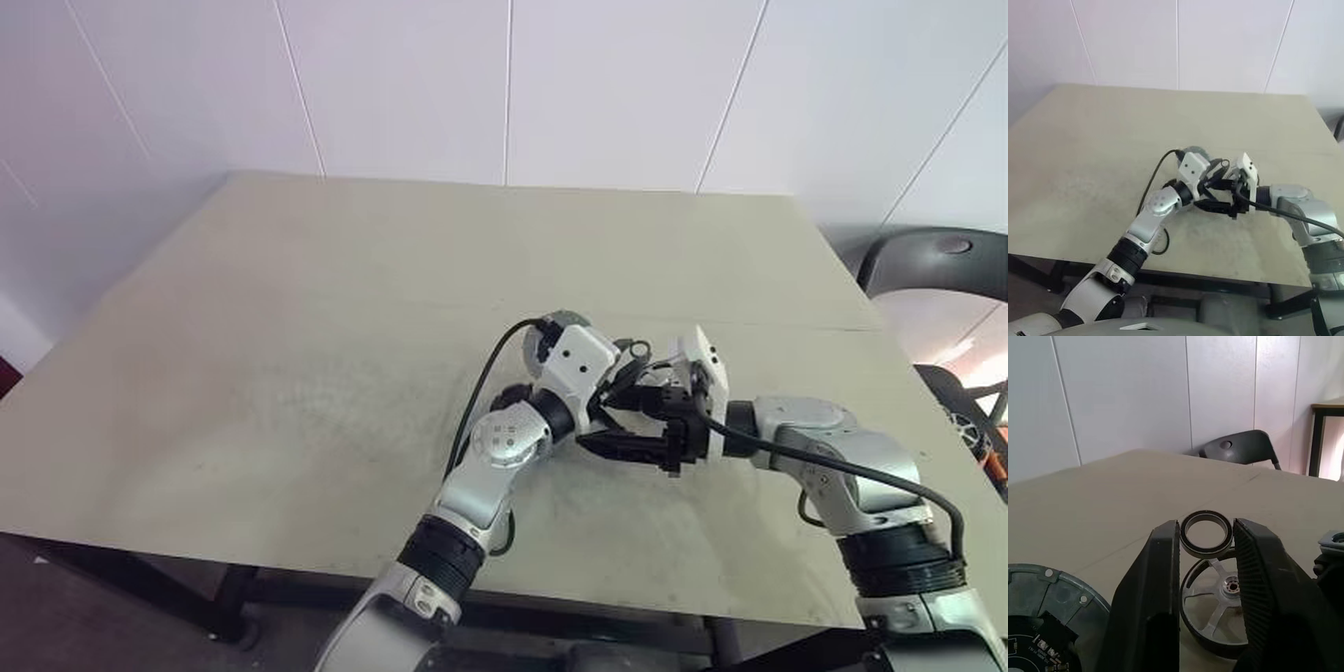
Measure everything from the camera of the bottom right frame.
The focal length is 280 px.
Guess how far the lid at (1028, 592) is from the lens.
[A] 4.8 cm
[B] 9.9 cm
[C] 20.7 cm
B
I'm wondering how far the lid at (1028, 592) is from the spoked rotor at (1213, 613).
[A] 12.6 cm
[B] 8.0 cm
A
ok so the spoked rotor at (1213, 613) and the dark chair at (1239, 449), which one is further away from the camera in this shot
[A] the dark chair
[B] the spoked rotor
A
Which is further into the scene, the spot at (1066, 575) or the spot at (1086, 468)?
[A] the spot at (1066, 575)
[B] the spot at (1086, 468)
B
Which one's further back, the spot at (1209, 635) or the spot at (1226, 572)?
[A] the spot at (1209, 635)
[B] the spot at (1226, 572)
B
